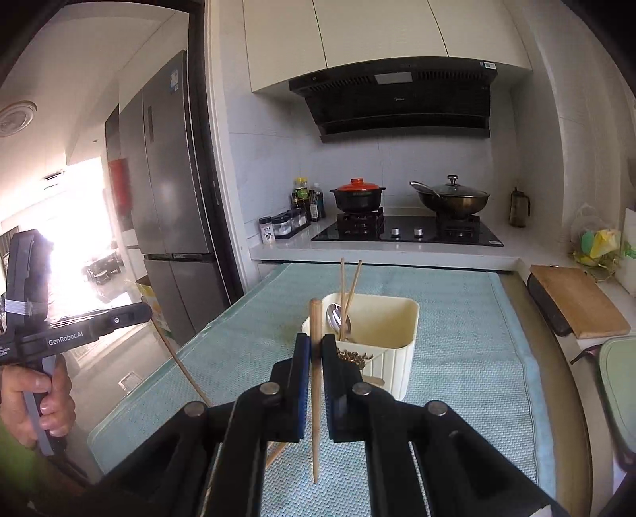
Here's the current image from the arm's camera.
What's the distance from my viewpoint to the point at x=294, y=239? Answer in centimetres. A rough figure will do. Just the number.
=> 104
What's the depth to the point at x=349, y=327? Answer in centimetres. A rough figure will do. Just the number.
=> 43
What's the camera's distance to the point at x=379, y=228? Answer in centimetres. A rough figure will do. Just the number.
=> 101
